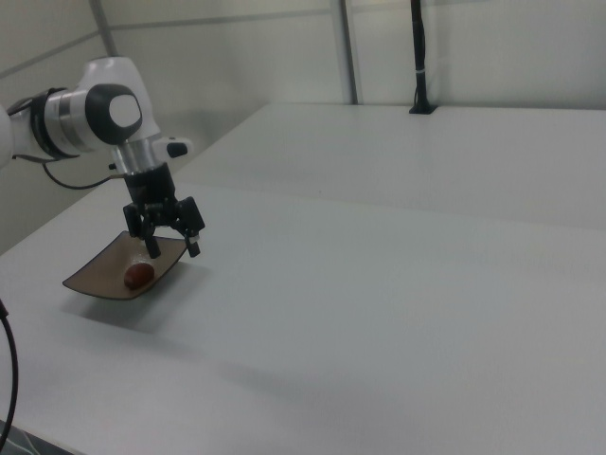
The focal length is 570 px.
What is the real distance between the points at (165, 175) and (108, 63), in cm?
19.6
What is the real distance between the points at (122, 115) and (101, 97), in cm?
3.9
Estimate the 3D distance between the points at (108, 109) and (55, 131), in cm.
8.4
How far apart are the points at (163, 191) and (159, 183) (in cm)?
1.4
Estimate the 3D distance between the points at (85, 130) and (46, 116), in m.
0.065
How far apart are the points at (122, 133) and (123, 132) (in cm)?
0.2
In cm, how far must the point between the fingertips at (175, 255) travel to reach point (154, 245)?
4.8
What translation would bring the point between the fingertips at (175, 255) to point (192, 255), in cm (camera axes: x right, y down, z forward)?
3.7, -0.2, -3.5
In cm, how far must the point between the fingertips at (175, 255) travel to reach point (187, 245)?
5.3
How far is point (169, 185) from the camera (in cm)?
96.6
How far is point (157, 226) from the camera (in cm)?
99.6
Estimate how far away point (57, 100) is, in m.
0.824
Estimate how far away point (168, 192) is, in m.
0.961
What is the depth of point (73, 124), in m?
0.811
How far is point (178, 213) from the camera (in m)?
0.987
